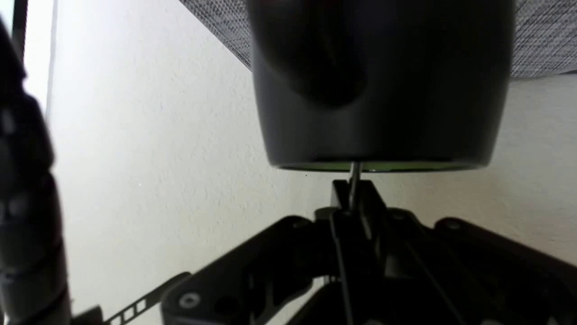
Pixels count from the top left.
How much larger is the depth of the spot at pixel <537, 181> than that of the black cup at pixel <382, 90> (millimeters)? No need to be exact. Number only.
250
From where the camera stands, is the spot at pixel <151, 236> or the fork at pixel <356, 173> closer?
fork at pixel <356, 173>
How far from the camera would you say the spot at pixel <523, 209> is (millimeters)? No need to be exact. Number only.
349
